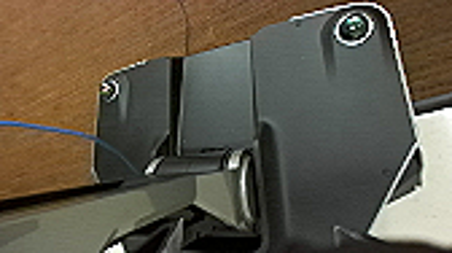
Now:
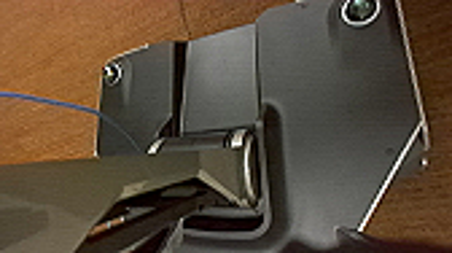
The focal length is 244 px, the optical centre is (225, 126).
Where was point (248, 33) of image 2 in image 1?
[244, 50]
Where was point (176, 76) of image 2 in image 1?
[172, 93]
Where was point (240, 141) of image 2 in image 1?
[237, 161]
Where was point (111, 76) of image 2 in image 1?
[108, 92]
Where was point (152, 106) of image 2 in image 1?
[149, 123]
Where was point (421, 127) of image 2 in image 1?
[414, 148]
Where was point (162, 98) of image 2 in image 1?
[159, 115]
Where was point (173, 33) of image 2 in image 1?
[170, 45]
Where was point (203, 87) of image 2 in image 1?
[199, 104]
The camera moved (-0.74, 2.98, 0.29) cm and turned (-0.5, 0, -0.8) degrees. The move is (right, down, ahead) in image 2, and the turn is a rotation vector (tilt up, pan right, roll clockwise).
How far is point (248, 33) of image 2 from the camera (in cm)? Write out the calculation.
Same point in image 1: (244, 50)
Lens distortion: small
With the camera's turn undone = (244, 50) rotated by (0.5, 0, 0.8) degrees = (245, 48)
Shift in y = 48 - 33 = 15 px
Pixels from centre = 48 - 126 = -78 px
Depth = (focal length * move down - pixels from centre * move ahead) / shift = (244 * 2.98 - (-78) * 0.29) / 15 = (727.12 - (-22.62)) / 15 = 749.74 / 15 = 50.0 cm
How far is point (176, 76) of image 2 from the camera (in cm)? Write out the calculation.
Same point in image 1: (172, 93)
Lens distortion: small
With the camera's turn undone = (172, 93) rotated by (0.5, 0, 0.8) degrees = (172, 90)
Shift in y = 90 - 76 = 14 px
Pixels from centre = 90 - 126 = -36 px
Depth = (focal length * move down - pixels from centre * move ahead) / shift = (244 * 2.98 - (-36) * 0.29) / 14 = (727.12 - (-10.44)) / 14 = 737.56 / 14 = 52.7 cm
